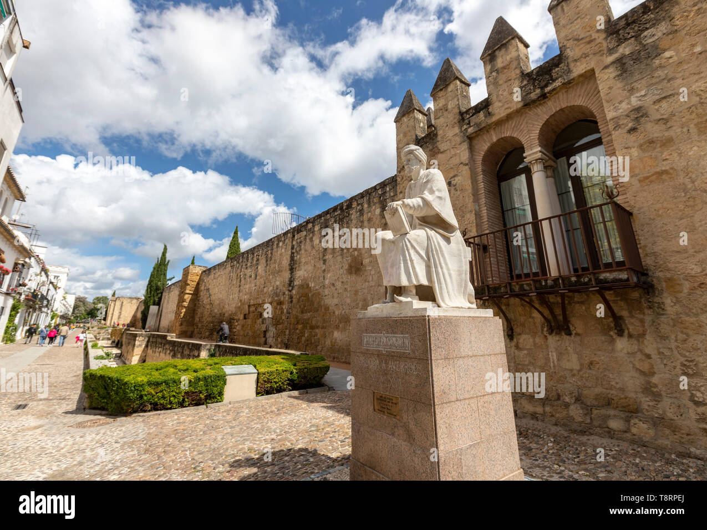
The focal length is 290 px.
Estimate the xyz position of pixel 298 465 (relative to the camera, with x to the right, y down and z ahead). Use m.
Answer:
(-0.61, 2.20, 3.23)

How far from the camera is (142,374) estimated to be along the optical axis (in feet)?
18.6

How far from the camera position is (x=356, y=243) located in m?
10.7

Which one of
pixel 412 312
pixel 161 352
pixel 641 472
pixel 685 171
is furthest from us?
pixel 161 352

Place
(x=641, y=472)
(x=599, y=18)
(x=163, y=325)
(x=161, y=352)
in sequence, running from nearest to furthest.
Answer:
(x=641, y=472)
(x=599, y=18)
(x=161, y=352)
(x=163, y=325)

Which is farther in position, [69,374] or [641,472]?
[69,374]

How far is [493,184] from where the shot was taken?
659 cm

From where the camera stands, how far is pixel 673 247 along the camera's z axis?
12.8 feet

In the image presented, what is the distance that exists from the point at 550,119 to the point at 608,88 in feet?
2.85

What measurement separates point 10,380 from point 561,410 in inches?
553

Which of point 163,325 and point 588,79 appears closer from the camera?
point 588,79

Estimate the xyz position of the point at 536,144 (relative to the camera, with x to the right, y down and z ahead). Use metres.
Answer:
(3.42, -2.26, 5.54)

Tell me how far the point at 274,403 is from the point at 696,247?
7092 mm

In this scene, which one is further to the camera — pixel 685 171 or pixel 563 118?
pixel 563 118

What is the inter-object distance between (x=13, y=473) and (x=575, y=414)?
23.0ft

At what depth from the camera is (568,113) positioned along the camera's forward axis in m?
5.44

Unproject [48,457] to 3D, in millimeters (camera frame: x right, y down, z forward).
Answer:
(-3581, 2262, 3426)

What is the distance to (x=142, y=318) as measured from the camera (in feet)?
121

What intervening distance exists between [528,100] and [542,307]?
3.93 metres

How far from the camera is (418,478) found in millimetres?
2126

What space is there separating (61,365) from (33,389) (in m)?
6.65

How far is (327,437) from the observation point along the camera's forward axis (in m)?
4.11

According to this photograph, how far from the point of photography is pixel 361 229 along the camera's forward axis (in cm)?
1074
